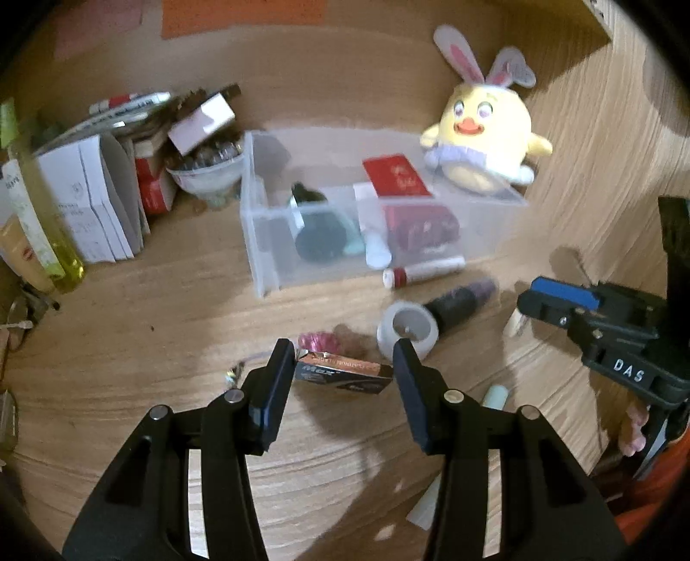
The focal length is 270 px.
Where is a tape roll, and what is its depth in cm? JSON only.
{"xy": [410, 320], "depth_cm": 18.0}
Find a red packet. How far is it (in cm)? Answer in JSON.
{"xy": [420, 226], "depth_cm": 19.5}
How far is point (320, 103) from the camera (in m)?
0.312
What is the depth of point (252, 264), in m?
0.171
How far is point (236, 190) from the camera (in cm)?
29.0
